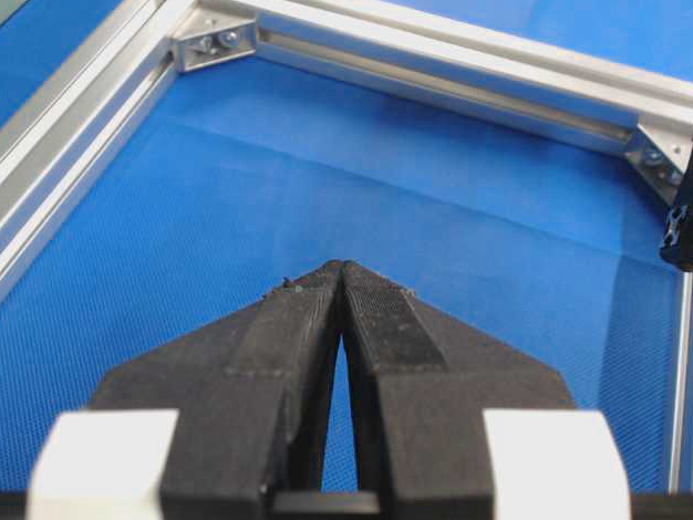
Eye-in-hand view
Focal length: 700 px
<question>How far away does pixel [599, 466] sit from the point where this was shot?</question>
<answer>Approx. 6.3 centimeters.</answer>
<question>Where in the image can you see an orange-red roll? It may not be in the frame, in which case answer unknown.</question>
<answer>unknown</answer>
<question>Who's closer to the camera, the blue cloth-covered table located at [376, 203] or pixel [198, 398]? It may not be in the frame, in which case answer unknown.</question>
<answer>Pixel [198, 398].</answer>
